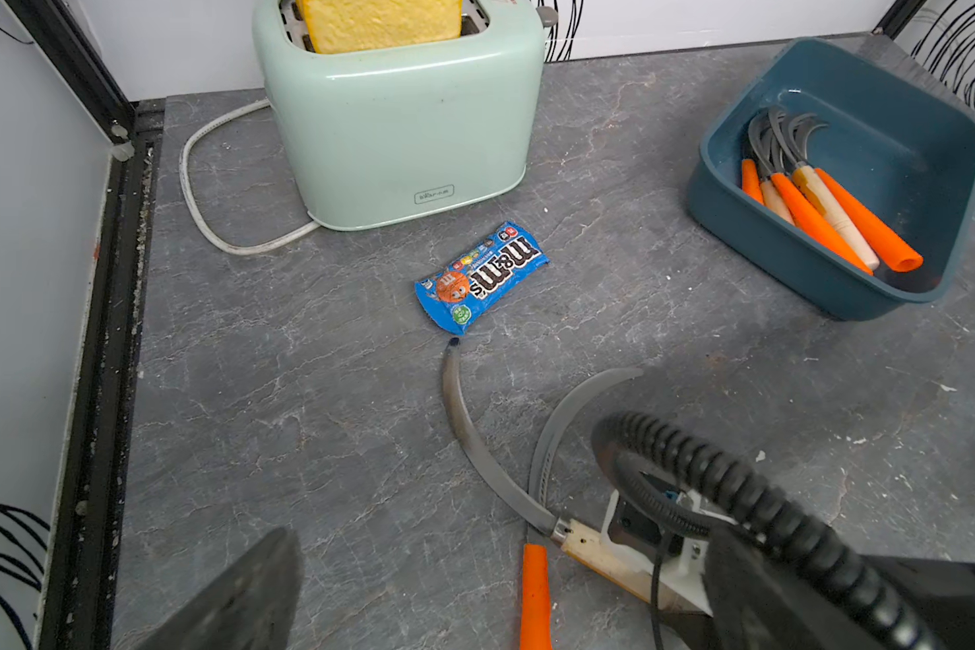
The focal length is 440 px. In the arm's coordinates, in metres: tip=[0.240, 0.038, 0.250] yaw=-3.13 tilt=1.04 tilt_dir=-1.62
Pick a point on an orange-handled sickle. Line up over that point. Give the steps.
Orange-handled sickle: pixel (531, 598)
Spot straight below the gripper: (466, 577)
Gap right in the picture ≈ 0.043 m
Gap up in the picture ≈ -0.011 m
Picture right, in the arm's axes = (cos(yaw), sin(yaw)) = (cos(-3.13), sin(-3.13)) = (-1.000, -0.012)
Picture up, in the arm's axes = (-sin(yaw), cos(yaw)) = (0.012, -1.000)
Move = gap right × picture right + gap up × picture up = 0.043 × (-1.000, -0.012) + (-0.011) × (0.012, -1.000) = (-0.043, 0.010) m
New position = tip + move = (0.240, 0.038) + (-0.043, 0.010) = (0.197, 0.048) m
Distance to move = √((-0.043)² + 0.010²) = 0.044 m
Lined up already (within 0.02 m)? 0.044 ≥ 0.02, so no
